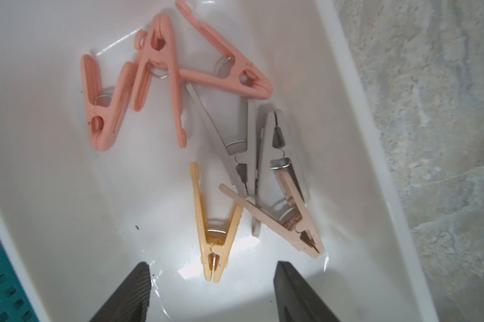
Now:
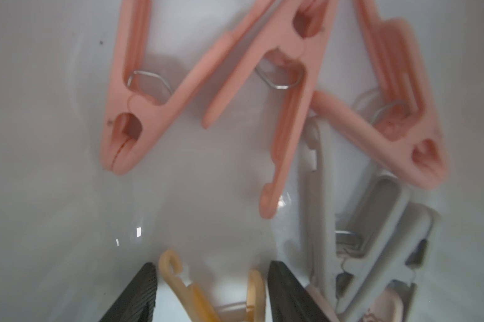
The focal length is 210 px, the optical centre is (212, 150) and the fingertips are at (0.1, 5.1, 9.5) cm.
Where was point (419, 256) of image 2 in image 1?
[279, 139]
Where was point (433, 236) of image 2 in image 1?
[280, 123]
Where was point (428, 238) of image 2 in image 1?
[277, 125]
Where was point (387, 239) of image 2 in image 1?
[254, 134]
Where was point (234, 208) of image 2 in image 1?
[169, 151]
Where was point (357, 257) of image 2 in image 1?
[243, 151]
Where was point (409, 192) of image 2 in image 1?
[255, 103]
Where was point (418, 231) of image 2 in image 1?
[270, 124]
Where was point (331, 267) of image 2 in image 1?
[229, 163]
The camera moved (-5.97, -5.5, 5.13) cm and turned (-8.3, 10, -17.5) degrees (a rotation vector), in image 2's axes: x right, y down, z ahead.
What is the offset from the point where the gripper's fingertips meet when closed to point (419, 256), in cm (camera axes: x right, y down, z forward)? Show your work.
In image 1: (279, 139)
Lens distortion: small
Without the rotation = (279, 139) rotated by (8.3, -10, 17.5) degrees = (246, 124)
Parallax in x = 246 - 419 = -173 px
Pixels from centre = 246 - 212 = 34 px
Depth = (focal length * move right - pixels from centre * move ahead) / parallax = (210 * (-5.97) - 34 * 5.13) / (-173) = (-1253.7 - 174.42) / (-173) = -1428.12 / (-173) = 8.3 cm
Right of the camera ~ 8.3 cm
Down from the camera ~ 3.8 cm
From the fingertips = (right, down, depth) - fingertips = (8.3, 3.8, 8.3) - (0.1, 5.1, 9.5) = (8.2, -1.3, -1.2) cm
Between the fingers? no
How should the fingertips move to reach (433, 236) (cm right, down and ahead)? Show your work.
In image 1: (280, 123)
Lens distortion: small
Without the rotation = (280, 123) rotated by (8.3, -10, 17.5) degrees = (252, 110)
Parallax in x = 252 - 433 = -181 px
Pixels from centre = 252 - 212 = 40 px
Depth = (focal length * move right - pixels from centre * move ahead) / parallax = (210 * (-5.97) - 40 * 5.13) / (-181) = (-1253.7 - 205.2) / (-181) = -1458.9 / (-181) = 8.1 cm
Right of the camera ~ 8.5 cm
Down from the camera ~ 3.0 cm
From the fingertips = (right, down, depth) - fingertips = (8.5, 3.0, 8.1) - (0.1, 5.1, 9.5) = (8.4, -2.1, -1.4) cm
Between the fingers? no
